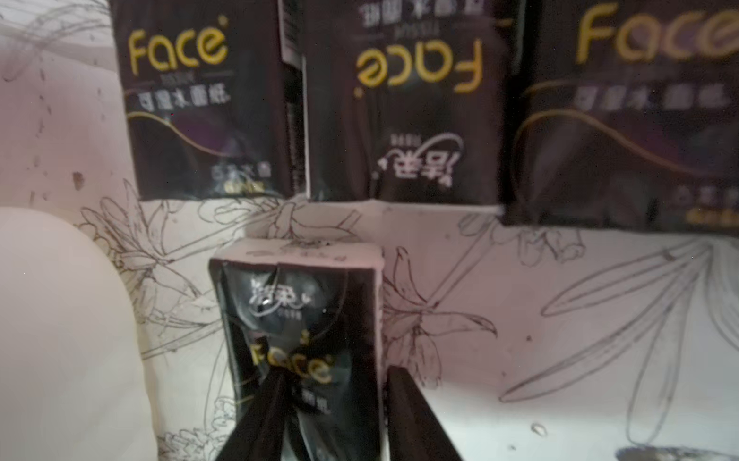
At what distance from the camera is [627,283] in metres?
0.10

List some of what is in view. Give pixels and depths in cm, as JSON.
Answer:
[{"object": "black tissue packet", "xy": [298, 311], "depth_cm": 8.2}, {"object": "table", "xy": [578, 321], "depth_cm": 9.9}]

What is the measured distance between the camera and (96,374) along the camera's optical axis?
0.09 meters

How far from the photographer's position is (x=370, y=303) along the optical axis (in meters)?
0.08

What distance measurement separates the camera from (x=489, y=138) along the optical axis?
0.225 ft

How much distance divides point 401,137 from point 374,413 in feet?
0.22

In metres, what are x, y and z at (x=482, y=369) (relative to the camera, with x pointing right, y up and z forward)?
(0.034, -0.039, 0.105)

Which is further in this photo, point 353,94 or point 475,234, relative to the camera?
point 475,234

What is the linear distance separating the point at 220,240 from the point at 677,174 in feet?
0.38

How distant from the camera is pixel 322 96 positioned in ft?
0.23

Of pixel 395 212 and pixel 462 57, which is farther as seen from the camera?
pixel 395 212

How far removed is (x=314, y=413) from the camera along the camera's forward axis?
3.54 inches

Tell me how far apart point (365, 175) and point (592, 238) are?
0.07 meters

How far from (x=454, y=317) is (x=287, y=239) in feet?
0.18

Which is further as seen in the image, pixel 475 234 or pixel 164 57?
pixel 475 234

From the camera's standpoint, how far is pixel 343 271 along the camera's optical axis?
0.08m

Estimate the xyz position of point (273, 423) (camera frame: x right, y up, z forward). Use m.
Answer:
(-0.024, -0.044, 0.078)

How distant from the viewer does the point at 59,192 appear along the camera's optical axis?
0.11m
